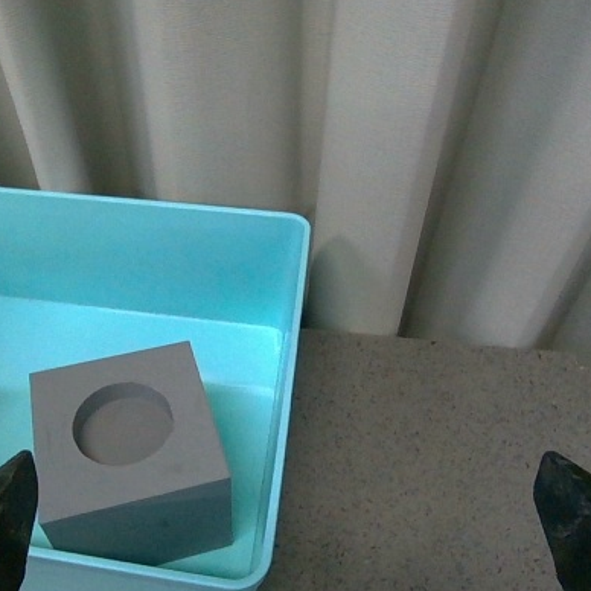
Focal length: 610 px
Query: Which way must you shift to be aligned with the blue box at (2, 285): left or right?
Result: left
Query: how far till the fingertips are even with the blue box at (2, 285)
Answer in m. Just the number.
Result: 0.354
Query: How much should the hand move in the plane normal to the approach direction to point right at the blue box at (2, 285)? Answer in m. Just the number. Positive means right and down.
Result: -0.184, 0.137
